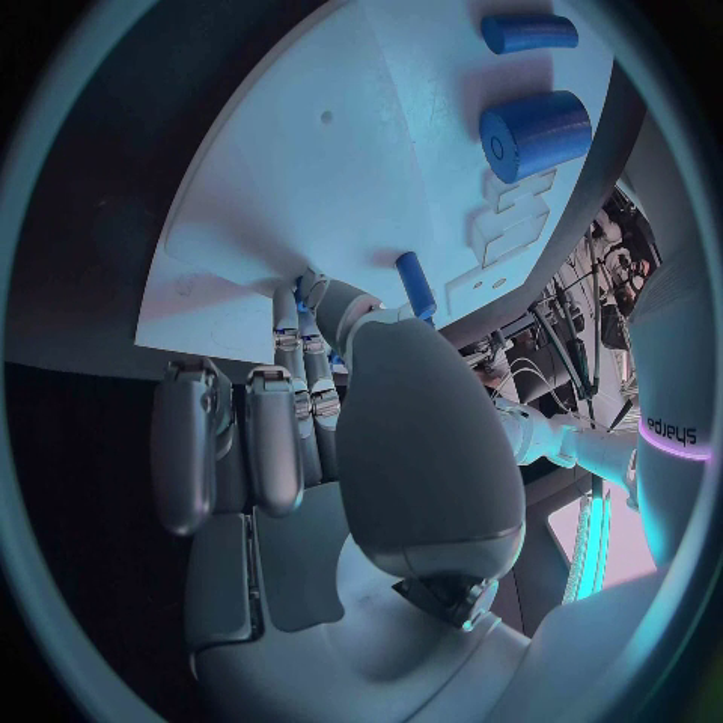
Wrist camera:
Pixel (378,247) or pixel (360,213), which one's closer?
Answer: Pixel (360,213).
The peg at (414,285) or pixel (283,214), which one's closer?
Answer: Pixel (283,214).
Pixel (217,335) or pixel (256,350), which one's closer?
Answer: Pixel (217,335).
